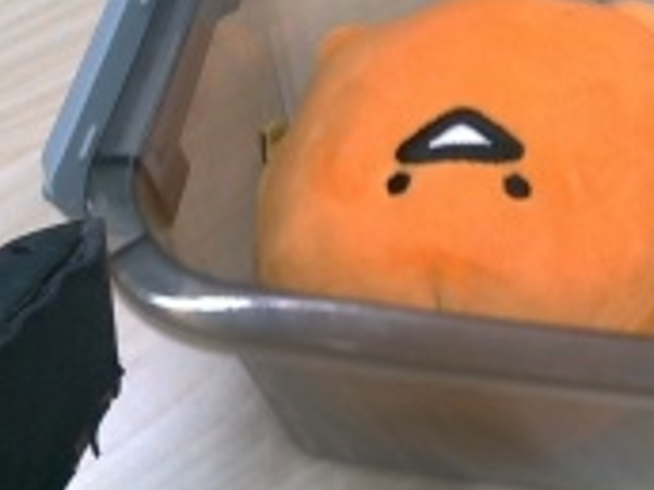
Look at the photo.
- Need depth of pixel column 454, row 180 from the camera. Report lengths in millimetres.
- 184 millimeters
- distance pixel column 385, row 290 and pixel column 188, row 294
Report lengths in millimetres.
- 51 millimeters
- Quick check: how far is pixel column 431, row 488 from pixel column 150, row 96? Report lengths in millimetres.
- 150 millimeters
